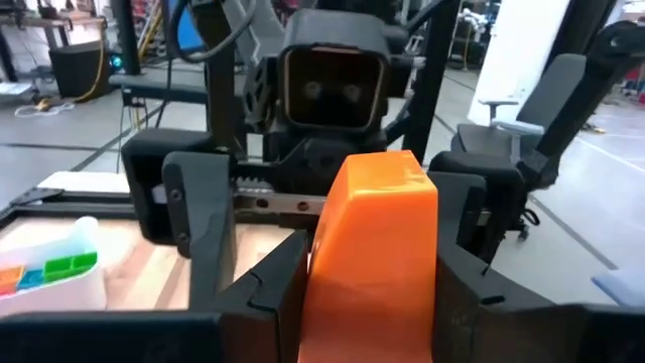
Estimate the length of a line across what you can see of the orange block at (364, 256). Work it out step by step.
Actual size ≈ 3.0 cm
Edges: (312, 254), (435, 261)
Apparent size = √((435 - 312)² + (261 - 254)²) = 123 px
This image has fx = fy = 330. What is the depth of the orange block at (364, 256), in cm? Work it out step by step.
Distance from the camera = focal length × actual size / apparent size = 330 × 3.0 / 123 = 8.0 cm
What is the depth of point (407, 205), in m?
0.07
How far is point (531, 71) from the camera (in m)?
3.16
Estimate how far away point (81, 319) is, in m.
0.04
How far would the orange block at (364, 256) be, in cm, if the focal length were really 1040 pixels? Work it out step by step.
Distance from the camera = focal length × actual size / apparent size = 1040 × 3.0 / 123 = 25.4 cm
